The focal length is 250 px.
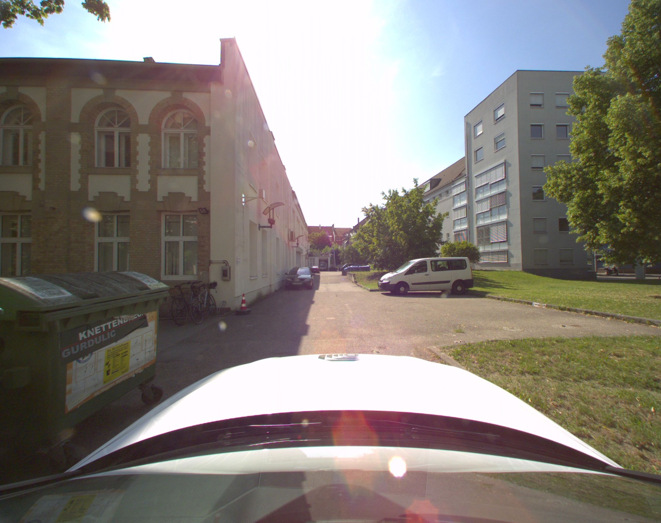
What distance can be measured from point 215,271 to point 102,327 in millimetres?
6156

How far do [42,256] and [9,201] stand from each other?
192 centimetres

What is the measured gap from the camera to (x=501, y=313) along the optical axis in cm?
710

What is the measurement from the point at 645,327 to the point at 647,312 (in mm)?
1841

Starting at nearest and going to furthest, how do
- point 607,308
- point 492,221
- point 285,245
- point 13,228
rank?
1. point 607,308
2. point 13,228
3. point 285,245
4. point 492,221

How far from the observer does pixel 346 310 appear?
26.3 ft

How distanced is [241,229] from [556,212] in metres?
29.6

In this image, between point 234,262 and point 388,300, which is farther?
point 388,300

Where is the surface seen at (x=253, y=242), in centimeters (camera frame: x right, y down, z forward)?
(-355, -74, 1072)

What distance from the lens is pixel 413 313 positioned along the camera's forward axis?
7295mm

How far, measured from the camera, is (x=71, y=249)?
25.6ft

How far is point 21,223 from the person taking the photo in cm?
850

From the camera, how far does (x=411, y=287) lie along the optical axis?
499 inches

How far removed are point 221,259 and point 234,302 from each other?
4.68 ft

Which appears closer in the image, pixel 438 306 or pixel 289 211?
pixel 438 306

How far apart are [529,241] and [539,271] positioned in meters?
3.03

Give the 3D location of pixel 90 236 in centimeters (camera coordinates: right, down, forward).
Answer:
(-788, -76, 797)

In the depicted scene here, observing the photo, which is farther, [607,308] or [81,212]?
[81,212]

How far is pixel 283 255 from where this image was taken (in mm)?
17832

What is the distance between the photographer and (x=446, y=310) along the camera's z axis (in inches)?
307

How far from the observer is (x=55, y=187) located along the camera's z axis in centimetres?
774

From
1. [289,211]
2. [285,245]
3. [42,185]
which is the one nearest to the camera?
[42,185]

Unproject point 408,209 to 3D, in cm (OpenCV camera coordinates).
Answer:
(623, -426, 2112)
